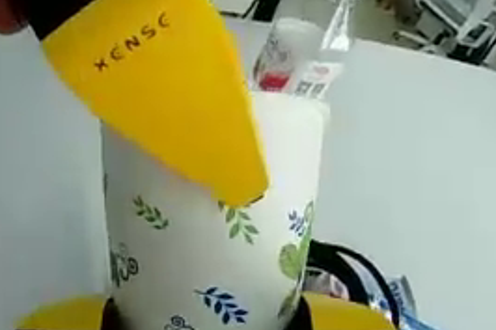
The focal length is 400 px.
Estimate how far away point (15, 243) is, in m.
0.220
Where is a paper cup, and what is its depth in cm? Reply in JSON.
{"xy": [204, 269], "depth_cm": 8.5}
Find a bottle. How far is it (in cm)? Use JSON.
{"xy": [308, 45], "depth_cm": 25.9}
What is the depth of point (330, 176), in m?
0.348
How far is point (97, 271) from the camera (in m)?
0.225
